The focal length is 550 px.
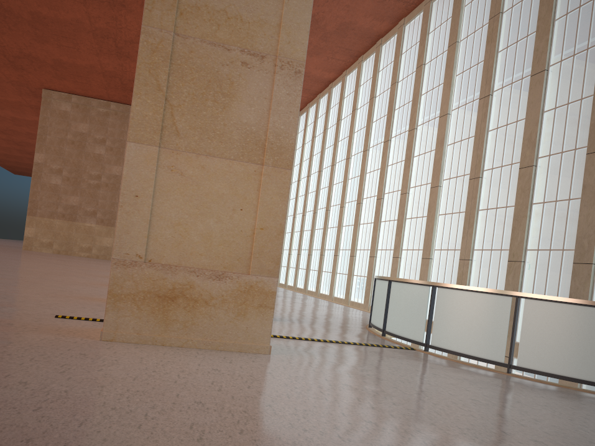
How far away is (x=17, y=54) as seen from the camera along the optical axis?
163 feet

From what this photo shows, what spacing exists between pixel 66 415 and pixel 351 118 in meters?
37.0

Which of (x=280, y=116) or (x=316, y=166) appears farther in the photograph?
(x=316, y=166)

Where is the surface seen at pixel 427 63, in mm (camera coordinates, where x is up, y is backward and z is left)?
(8476, -30134, -6934)

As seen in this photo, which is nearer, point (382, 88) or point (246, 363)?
point (246, 363)

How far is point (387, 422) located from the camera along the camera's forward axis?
6.38 meters

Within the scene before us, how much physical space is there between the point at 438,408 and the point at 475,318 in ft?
17.7

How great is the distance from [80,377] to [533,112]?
19011 mm

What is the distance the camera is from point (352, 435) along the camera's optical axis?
5.65m

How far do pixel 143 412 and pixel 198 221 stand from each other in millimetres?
4904

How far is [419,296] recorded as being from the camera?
14191 mm

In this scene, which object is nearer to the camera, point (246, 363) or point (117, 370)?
point (117, 370)

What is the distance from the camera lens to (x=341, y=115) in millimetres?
43055

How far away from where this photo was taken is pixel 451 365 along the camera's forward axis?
38.7ft

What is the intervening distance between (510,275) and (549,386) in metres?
10.3

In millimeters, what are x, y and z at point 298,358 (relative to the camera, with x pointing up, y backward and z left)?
(-2556, -10248, -24)

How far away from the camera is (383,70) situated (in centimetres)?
3621

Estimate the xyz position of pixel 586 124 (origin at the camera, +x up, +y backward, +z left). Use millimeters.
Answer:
(3179, -18199, -9379)

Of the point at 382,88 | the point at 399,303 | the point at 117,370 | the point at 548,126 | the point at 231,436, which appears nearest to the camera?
the point at 231,436

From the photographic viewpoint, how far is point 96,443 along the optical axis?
4.50 metres

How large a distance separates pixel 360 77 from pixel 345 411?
35.9 meters

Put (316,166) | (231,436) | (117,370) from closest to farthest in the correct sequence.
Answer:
1. (231,436)
2. (117,370)
3. (316,166)

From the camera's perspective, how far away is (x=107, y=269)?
3671 centimetres
